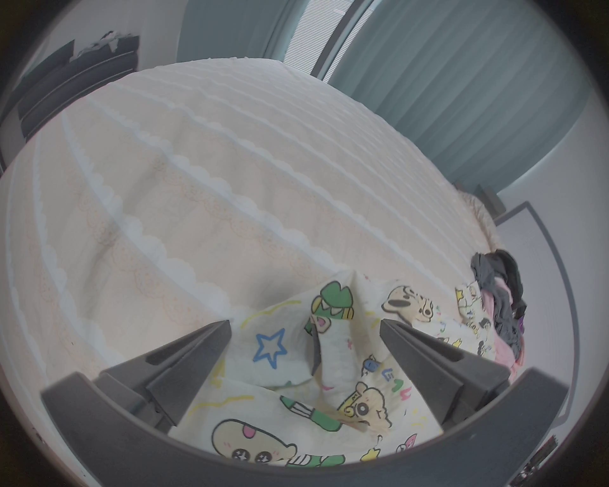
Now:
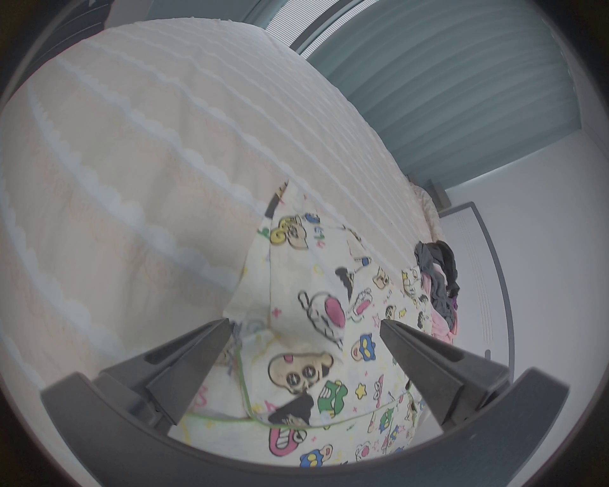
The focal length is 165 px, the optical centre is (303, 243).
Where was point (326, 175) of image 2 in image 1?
[340, 173]
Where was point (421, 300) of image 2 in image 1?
[482, 325]
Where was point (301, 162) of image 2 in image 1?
[305, 161]
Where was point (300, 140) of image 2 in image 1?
[307, 143]
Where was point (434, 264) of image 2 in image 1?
[496, 279]
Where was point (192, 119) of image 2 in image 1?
[188, 133]
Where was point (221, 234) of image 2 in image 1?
[186, 228]
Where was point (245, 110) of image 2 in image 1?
[245, 122]
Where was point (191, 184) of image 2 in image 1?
[170, 183]
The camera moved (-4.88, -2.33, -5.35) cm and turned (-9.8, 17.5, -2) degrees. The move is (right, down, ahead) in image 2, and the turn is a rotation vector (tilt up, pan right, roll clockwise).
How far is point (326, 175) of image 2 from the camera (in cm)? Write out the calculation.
Same point in image 1: (340, 173)
Lens distortion: small
Corrected for the turn = (340, 173) rotated by (9.8, -17.5, 2) degrees = (293, 139)
Disparity in y = 139 - 175 = -36 px
Pixels from centre = 139 - 243 = -104 px
Depth = (focal length * move down - pixels from centre * move ahead) / disparity = (165 * (-2.33) - (-104) * (-5.35)) / (-36) = (-384.45 - 556.4) / (-36) = -940.85 / (-36) = 26.1 cm
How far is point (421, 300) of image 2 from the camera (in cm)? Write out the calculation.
Same point in image 1: (482, 325)
Lens distortion: too large to triangulate
Depth ≈ 39.1 cm
